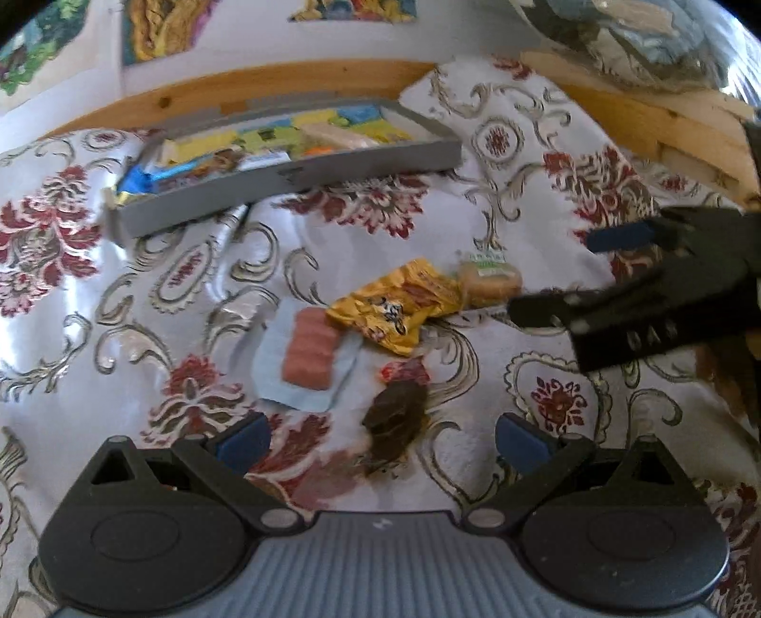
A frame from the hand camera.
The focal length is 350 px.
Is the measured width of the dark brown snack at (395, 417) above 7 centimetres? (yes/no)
no
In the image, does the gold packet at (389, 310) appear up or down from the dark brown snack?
up
